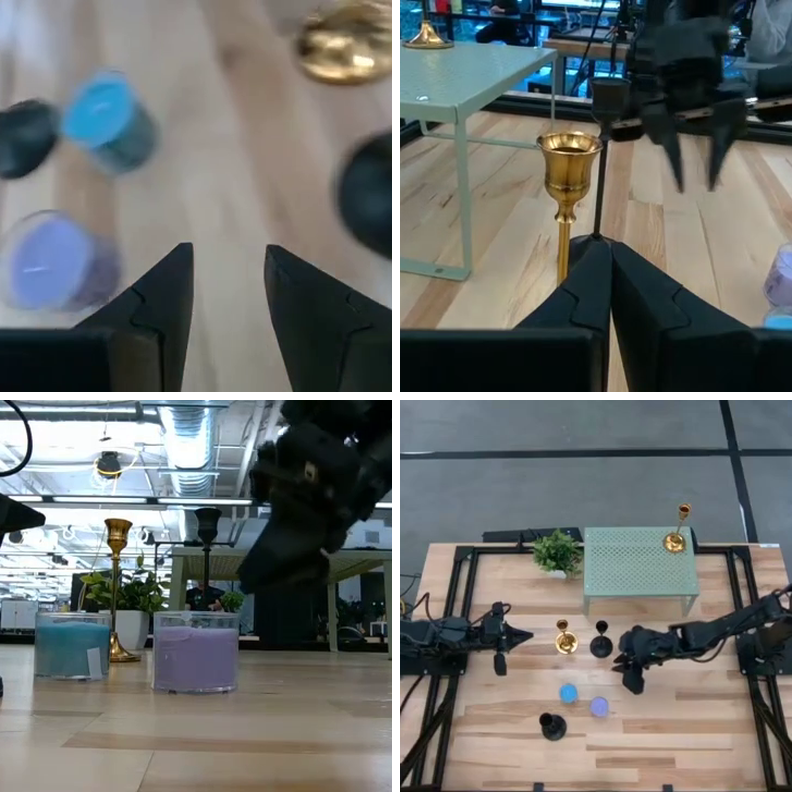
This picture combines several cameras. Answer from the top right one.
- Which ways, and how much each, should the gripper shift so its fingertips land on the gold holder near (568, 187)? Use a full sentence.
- Relative to the jaws and in their own frame, the gold holder near (568, 187) is 1.6 cm left, 0.1 cm up and 7.4 cm forward.
